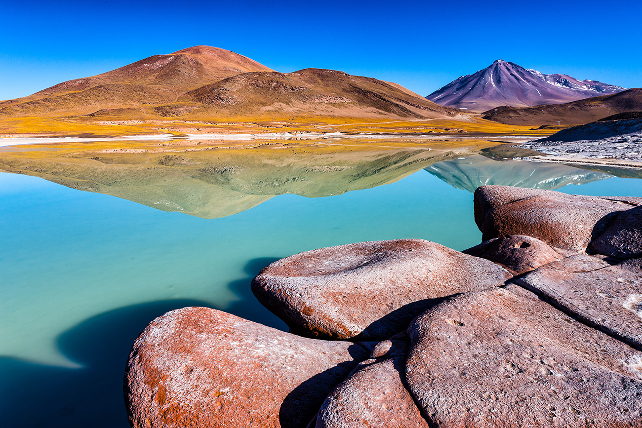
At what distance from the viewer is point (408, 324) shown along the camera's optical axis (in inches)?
170

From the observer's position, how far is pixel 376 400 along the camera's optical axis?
8.97 ft

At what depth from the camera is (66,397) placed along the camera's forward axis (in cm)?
419

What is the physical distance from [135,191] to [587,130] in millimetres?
36801

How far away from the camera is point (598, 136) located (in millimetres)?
29344

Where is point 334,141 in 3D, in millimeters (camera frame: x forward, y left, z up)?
(45500, -1726, 9511)

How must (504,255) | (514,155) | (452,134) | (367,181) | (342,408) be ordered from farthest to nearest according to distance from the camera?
(452,134), (514,155), (367,181), (504,255), (342,408)

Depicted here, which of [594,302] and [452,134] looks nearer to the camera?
[594,302]

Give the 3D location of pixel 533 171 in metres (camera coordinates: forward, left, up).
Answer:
(19.48, -11.98, 2.40)

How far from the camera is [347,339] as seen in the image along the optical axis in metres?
4.30

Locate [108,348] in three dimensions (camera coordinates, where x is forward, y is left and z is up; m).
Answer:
(5.08, 3.12, -1.98)

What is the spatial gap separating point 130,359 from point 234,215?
27.6ft

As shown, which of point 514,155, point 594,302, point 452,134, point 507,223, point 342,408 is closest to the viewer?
point 342,408

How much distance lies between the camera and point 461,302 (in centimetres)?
380

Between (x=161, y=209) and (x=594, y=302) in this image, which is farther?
(x=161, y=209)

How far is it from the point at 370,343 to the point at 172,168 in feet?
68.1

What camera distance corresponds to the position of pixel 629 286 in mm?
4328

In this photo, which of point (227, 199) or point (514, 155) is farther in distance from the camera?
point (514, 155)

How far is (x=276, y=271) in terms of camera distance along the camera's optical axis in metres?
5.90

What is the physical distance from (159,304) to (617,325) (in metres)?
6.55

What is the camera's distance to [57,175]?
19547mm

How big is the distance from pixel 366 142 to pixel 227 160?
2315 centimetres

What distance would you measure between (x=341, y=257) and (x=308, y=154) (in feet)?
79.6
